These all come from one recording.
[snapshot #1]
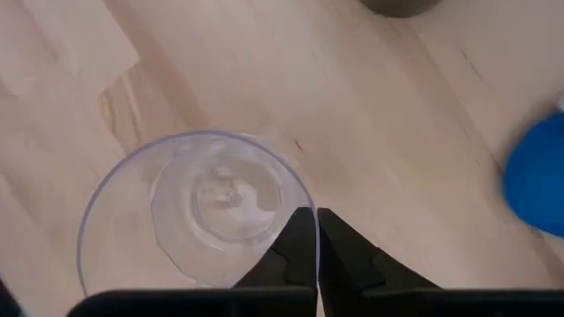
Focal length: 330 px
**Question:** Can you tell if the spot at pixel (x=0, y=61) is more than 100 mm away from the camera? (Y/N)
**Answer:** Y

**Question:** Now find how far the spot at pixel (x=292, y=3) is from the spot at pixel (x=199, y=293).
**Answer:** 175 mm

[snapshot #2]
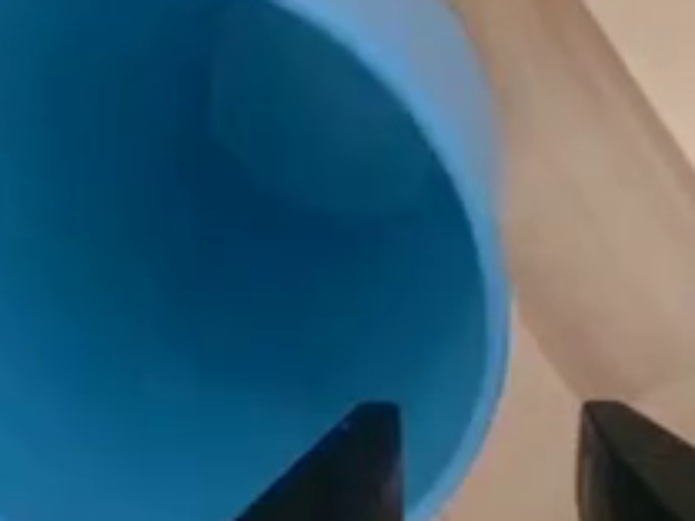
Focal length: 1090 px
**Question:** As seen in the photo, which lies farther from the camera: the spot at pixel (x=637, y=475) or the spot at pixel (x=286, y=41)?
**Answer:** the spot at pixel (x=286, y=41)

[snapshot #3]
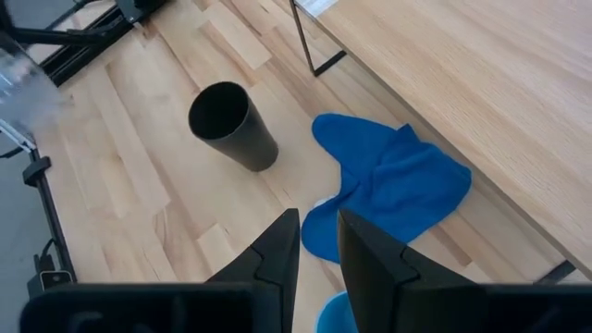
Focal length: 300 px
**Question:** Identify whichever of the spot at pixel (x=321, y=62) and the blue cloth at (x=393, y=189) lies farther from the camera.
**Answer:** the spot at pixel (x=321, y=62)

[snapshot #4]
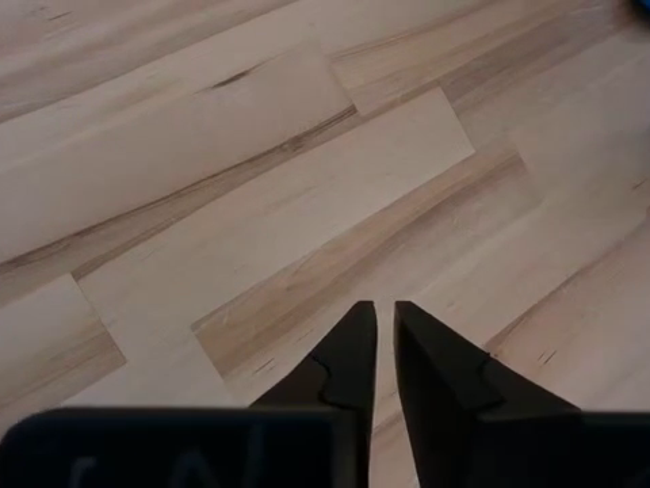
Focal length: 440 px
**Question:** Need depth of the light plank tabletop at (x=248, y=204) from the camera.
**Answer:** 213 mm

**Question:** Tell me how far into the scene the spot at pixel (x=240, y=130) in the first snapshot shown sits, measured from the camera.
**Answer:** 193 mm

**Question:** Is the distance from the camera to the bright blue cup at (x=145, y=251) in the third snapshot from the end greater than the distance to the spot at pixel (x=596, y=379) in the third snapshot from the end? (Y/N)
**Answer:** N

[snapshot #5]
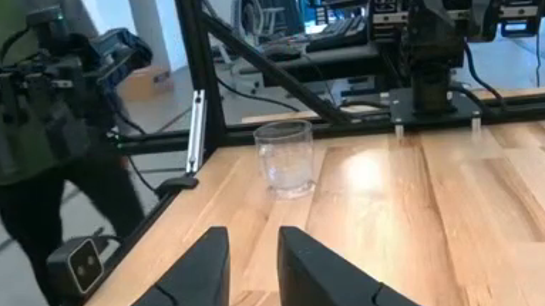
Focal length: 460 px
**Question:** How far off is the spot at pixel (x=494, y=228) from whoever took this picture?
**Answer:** 459 mm

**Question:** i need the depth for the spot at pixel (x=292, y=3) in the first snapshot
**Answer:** 179 mm

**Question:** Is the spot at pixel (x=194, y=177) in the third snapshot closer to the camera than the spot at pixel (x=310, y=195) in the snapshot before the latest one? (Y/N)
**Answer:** N

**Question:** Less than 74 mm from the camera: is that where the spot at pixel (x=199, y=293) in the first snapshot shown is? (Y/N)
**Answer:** Y

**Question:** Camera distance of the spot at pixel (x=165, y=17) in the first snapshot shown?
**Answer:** 194 mm

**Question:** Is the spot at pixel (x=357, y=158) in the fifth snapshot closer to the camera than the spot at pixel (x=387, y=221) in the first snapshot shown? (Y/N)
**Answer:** N

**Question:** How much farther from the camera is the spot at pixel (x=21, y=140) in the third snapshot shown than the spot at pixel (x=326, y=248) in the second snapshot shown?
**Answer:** 395 mm

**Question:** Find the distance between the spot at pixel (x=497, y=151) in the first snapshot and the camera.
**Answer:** 170 mm

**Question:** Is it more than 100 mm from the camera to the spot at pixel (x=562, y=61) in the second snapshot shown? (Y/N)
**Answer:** Y

